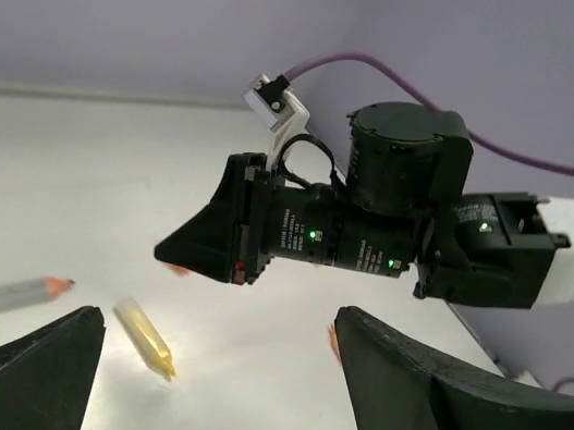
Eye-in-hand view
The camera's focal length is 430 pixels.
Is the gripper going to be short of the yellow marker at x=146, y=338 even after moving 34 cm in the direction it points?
no
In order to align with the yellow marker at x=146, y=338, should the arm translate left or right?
left
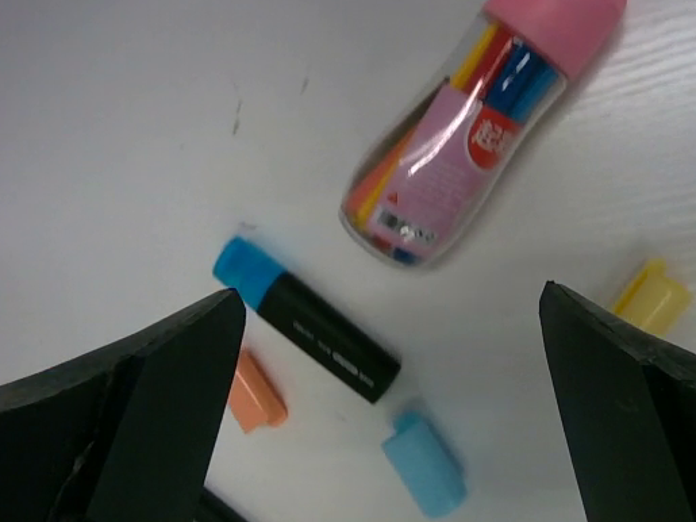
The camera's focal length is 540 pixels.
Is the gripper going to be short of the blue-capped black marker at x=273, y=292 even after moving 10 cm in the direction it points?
no
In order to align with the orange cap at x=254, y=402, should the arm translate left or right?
left
